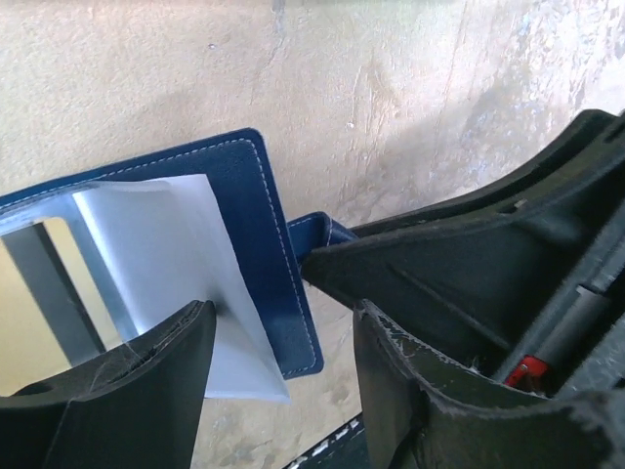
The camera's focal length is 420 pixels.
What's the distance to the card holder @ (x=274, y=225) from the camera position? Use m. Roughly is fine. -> 0.15
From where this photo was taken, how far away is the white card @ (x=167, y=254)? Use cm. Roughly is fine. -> 15
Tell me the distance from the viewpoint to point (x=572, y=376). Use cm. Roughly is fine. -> 13
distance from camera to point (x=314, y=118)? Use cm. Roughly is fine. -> 21
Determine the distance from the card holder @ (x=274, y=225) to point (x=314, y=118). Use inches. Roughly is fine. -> 3
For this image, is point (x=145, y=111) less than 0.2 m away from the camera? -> Yes.
